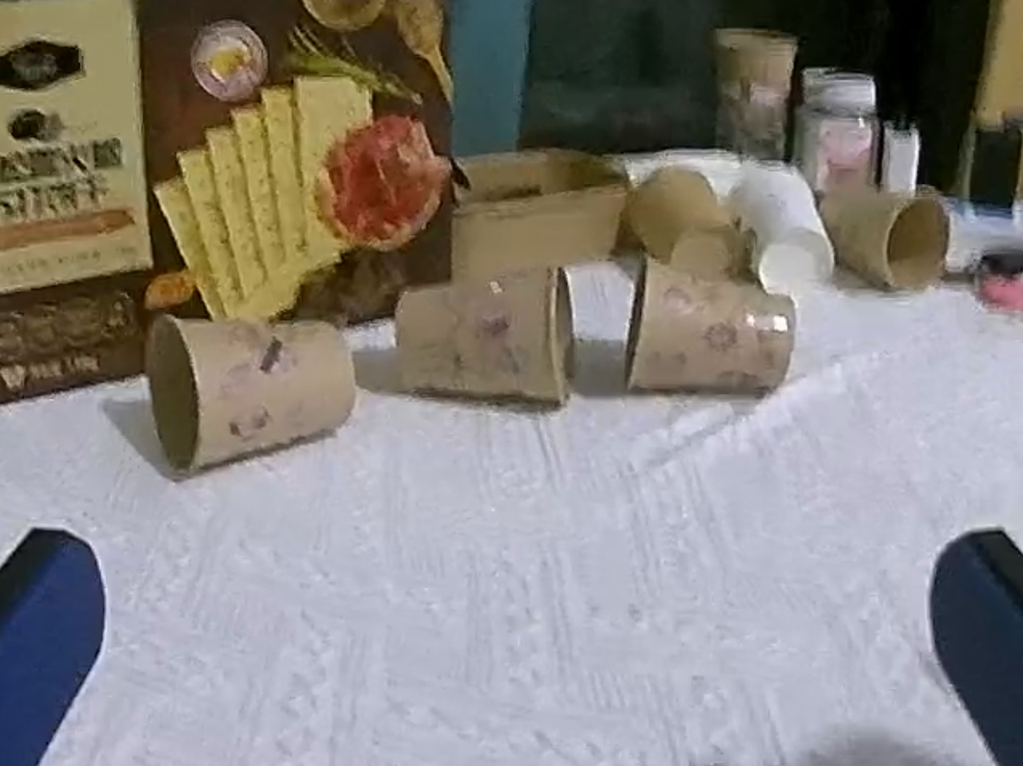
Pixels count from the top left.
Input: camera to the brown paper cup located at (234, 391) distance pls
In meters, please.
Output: 0.424 meters
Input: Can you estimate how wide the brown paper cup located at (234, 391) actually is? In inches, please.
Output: 2.4 inches
